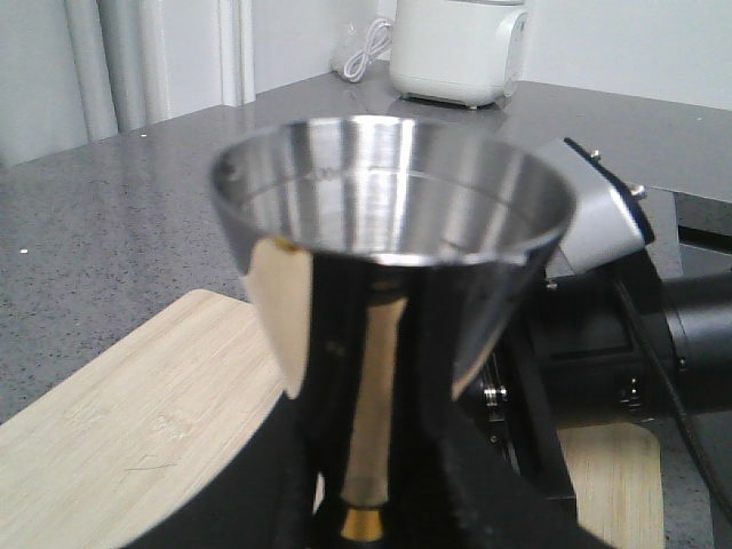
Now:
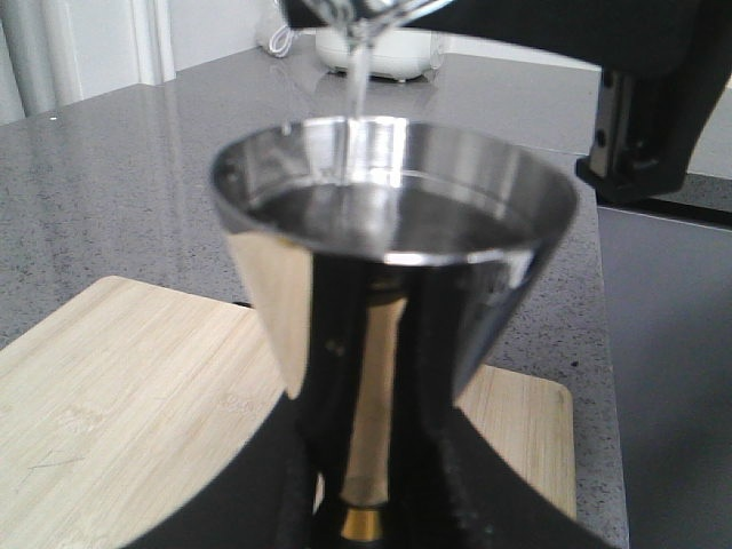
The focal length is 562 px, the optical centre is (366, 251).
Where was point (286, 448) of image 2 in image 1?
on the gripper
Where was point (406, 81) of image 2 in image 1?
[477, 108]
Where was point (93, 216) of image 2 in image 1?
[180, 230]
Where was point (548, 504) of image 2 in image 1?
on the gripper
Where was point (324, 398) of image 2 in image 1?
on the gripper
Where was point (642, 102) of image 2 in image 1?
moved
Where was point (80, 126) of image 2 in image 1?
[168, 143]
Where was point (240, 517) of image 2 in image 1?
on the gripper
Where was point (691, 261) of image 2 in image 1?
out of view
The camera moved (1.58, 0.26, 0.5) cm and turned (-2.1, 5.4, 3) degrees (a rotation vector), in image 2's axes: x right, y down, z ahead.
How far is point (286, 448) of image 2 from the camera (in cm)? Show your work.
In image 1: it moves with the camera, so can't triangulate
Estimated depth ≈ 8.0 cm
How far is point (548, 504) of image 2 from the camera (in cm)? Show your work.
In image 1: it moves with the camera, so can't triangulate
Estimated depth ≈ 7.0 cm
